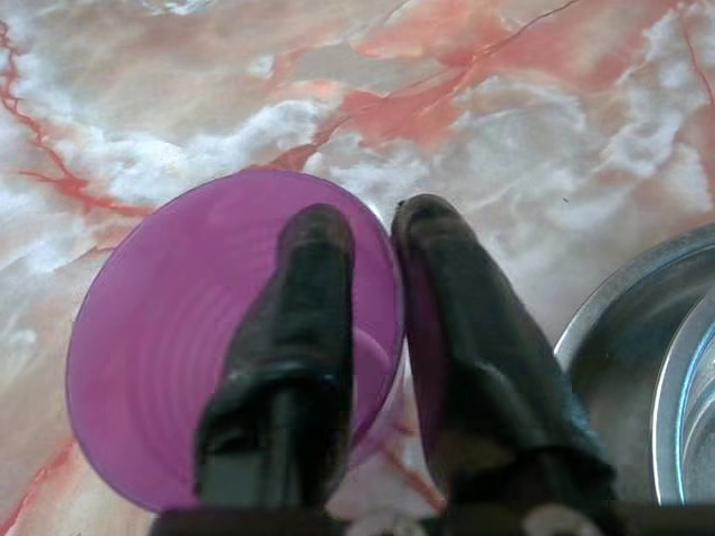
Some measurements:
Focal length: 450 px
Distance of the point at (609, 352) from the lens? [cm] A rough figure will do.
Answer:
14 cm
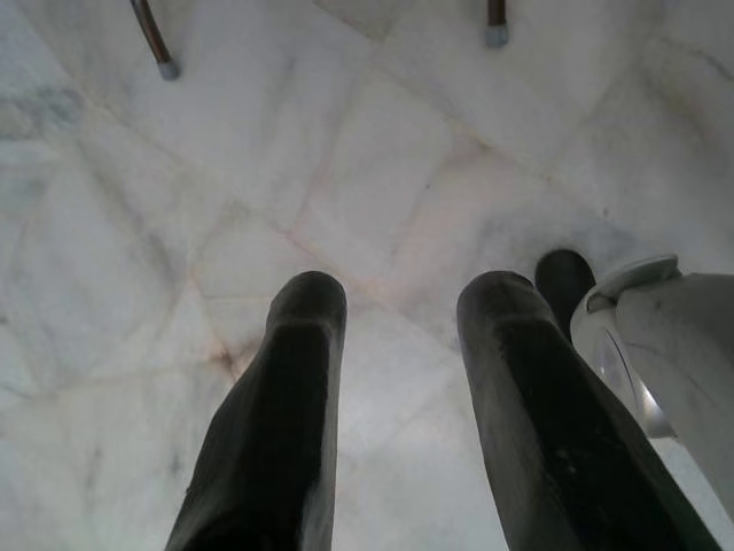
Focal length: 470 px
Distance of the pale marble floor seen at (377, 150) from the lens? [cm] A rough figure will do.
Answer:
60 cm
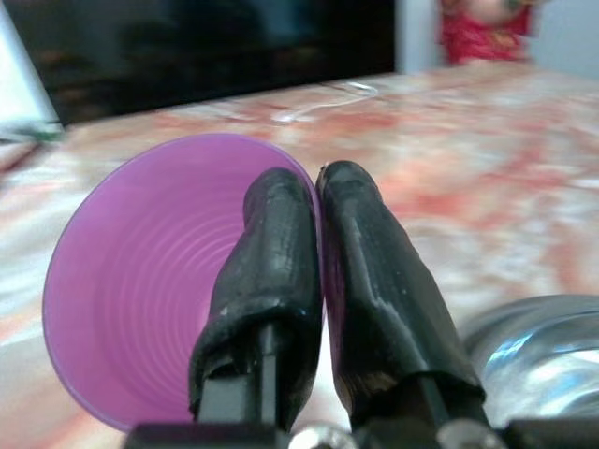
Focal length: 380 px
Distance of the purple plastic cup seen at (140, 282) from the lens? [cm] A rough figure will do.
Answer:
12 cm
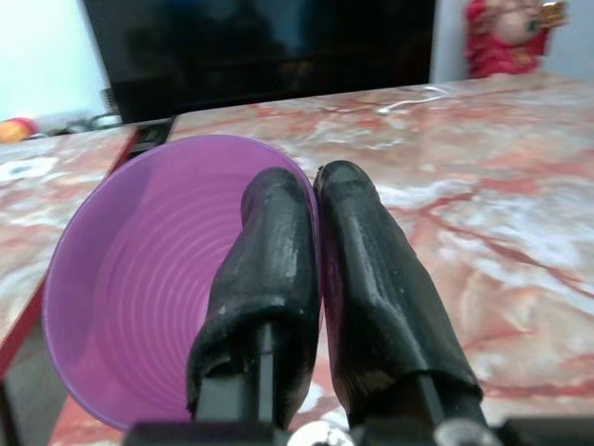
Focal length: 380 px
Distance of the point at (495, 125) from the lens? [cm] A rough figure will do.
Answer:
59 cm
